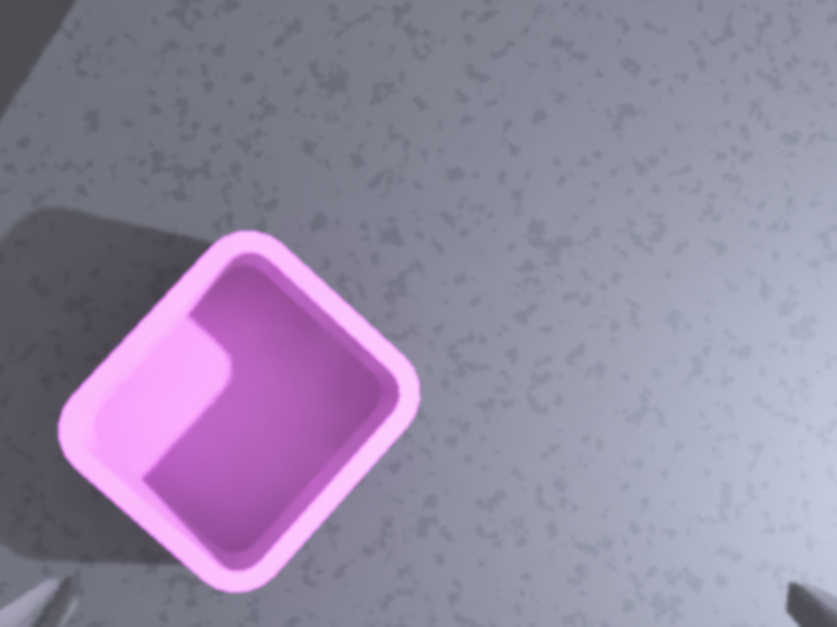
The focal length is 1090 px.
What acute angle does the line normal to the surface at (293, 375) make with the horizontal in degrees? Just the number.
90
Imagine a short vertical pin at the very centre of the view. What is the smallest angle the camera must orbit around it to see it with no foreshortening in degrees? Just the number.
79
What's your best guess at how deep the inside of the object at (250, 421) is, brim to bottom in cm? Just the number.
5.2
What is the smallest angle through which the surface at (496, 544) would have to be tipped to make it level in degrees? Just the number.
0
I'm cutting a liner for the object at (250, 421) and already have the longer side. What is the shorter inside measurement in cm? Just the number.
9.2
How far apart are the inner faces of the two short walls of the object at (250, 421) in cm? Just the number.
10.5
